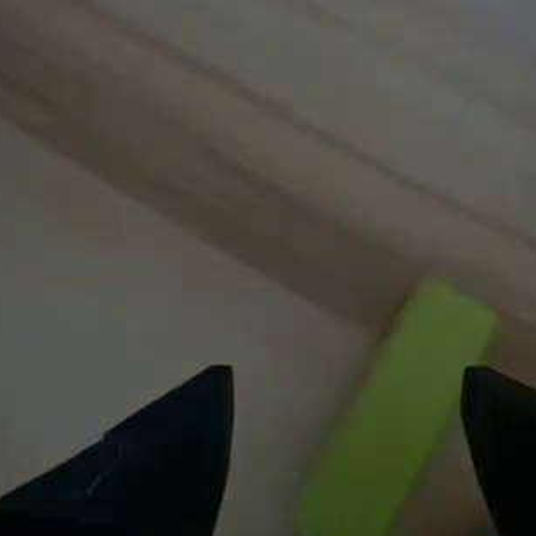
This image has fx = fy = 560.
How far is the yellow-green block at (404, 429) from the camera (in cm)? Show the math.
Real size ≈ 2.4 cm
Edges: (355, 402), (437, 447)
Size in pixels = √((437 − 355)² + (447 − 402)²) = 94 px
Distance = focal length × real size / size in pixels = 560 × 2.4 / 94 = 14.3 cm
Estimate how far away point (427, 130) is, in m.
0.182
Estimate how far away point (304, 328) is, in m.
0.165
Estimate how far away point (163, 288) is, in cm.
16.8
